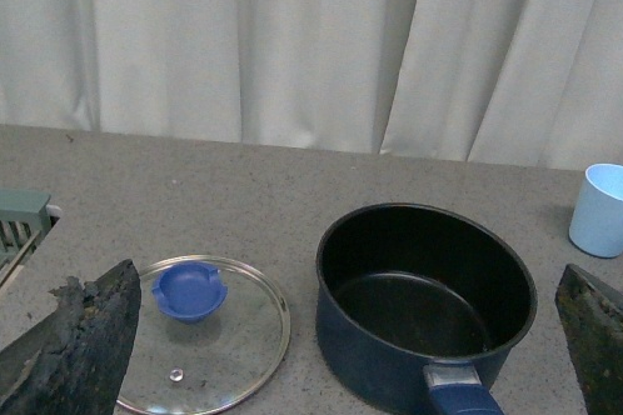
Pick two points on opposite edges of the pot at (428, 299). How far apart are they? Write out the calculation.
Physical span ≈ 15.0 cm
Edge pixels: (317, 340), (517, 342)
Span in pixels = √((517 - 317)² + (342 - 340)²) = 200 px
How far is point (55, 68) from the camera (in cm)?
67.1
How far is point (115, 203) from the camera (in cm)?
58.3
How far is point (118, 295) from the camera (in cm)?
8.6
